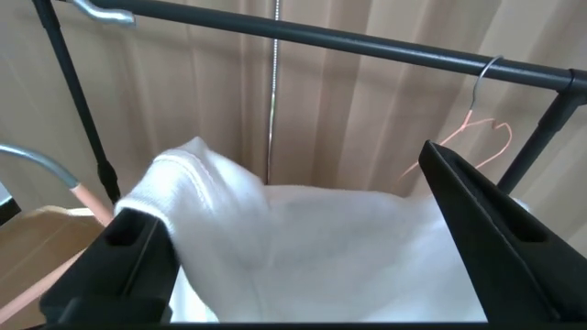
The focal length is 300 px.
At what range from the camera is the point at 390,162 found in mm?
738

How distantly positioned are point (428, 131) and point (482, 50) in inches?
7.41

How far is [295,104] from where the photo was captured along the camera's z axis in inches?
27.25

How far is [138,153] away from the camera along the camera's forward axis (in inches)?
35.12

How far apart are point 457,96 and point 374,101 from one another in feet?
0.528

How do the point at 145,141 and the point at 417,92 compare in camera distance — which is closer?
the point at 417,92

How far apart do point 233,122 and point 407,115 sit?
0.417 meters

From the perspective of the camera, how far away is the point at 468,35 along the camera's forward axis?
1.733 ft

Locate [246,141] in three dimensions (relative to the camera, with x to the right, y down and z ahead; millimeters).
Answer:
(-119, -63, 790)

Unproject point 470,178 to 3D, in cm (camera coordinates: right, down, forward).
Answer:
(6.8, 0.5, 11.1)

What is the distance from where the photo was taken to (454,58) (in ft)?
1.078

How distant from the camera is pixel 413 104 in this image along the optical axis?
0.627 metres

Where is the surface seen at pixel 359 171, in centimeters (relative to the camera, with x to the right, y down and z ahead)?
(18.1, 1.7, 77.8)

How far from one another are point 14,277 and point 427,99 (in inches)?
62.27

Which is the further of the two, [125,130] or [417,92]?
[125,130]

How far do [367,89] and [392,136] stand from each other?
132mm

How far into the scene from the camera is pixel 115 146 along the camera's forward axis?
88.3 cm

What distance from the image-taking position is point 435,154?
0.124m

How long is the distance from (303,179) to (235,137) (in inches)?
8.68

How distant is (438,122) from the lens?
0.636 m
